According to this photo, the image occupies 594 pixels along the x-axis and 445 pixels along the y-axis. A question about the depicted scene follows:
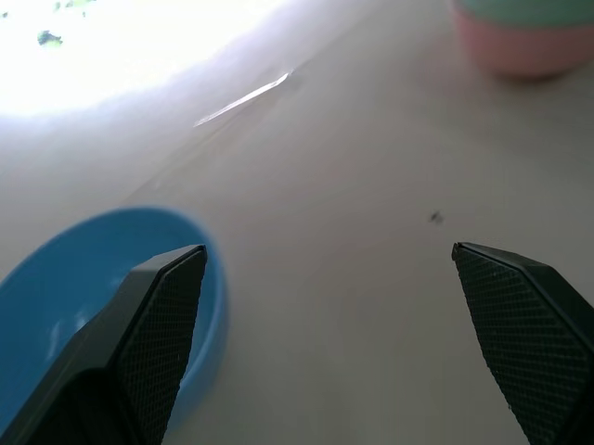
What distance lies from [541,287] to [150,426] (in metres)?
0.078

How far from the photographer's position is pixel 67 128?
393mm

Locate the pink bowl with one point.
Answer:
[520, 51]

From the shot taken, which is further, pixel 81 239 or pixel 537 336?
pixel 81 239

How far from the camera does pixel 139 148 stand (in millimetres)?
334

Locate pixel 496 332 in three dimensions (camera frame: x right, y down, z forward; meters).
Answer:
(0.045, 0.025, 0.083)

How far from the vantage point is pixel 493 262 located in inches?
3.29

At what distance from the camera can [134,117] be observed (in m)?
0.370

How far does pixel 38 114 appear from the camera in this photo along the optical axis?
1.406 feet

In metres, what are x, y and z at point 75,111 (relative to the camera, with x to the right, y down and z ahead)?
(-0.252, -0.129, 0.411)

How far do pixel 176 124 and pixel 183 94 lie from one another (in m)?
0.051

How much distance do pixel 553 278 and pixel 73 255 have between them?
0.235m

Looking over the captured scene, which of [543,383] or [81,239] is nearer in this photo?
[543,383]

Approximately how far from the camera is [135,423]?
6.2cm

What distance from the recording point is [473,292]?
9.4cm

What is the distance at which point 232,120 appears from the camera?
1.059 ft

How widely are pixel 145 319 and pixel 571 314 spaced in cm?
7.5

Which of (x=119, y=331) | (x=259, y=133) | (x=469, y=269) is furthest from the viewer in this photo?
(x=259, y=133)
